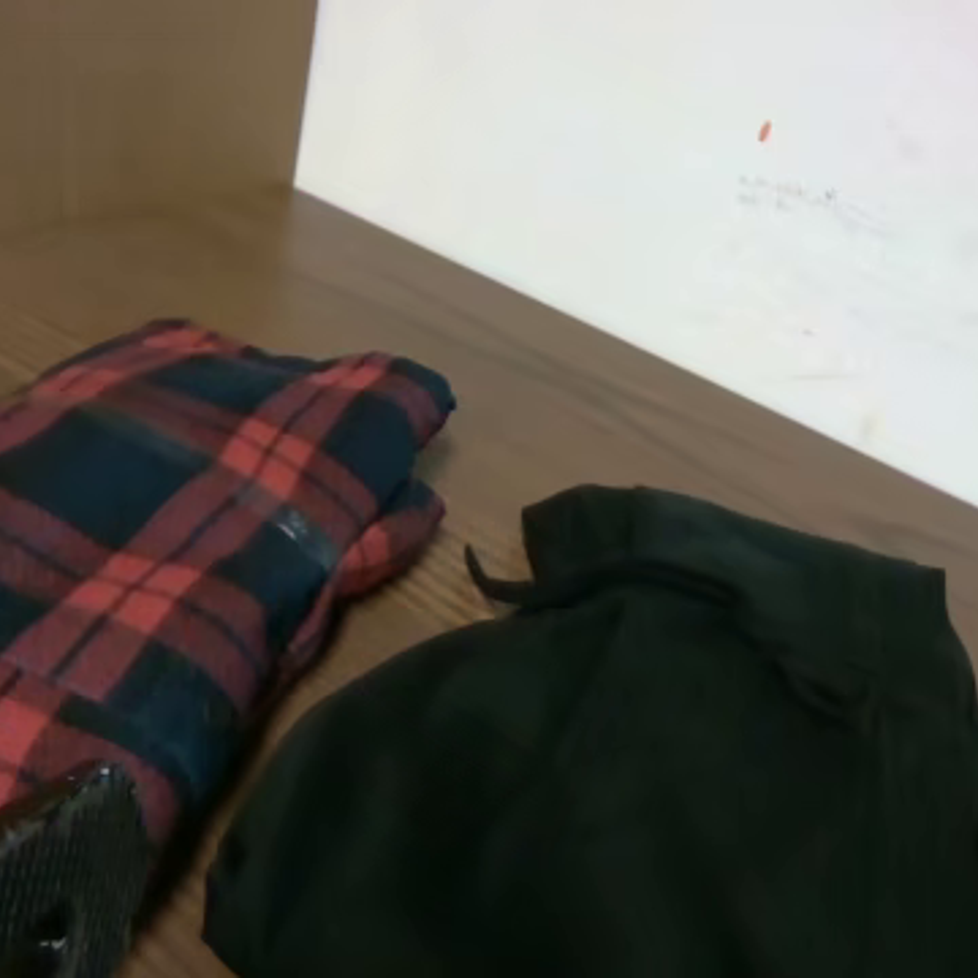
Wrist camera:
If the robot was trying to centre the red plaid shirt at (33, 599), did its aim overshoot to the left?
No
If the teal garment at (650, 783) were nudged away from the picture's centre line, which way would it travel, right or left?
Right
